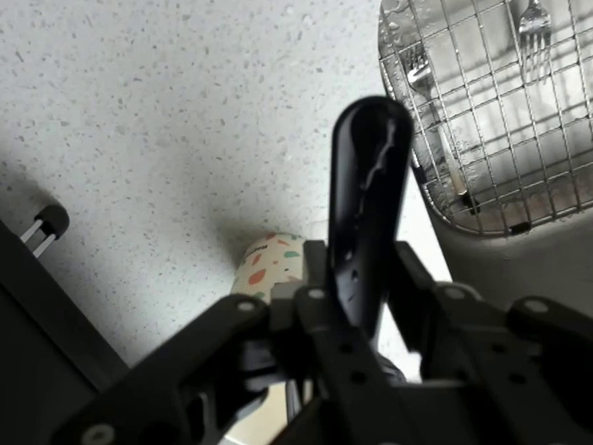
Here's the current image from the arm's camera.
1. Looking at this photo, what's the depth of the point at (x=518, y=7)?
Around 47.3 centimetres.
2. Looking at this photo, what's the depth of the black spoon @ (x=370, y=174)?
Around 13.0 centimetres.
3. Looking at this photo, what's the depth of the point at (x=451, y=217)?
Around 57.3 centimetres.
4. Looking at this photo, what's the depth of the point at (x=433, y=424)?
Around 8.8 centimetres.
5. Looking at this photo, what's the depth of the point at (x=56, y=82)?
Around 27.2 centimetres.
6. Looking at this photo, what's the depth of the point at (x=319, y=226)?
Around 32.3 centimetres.
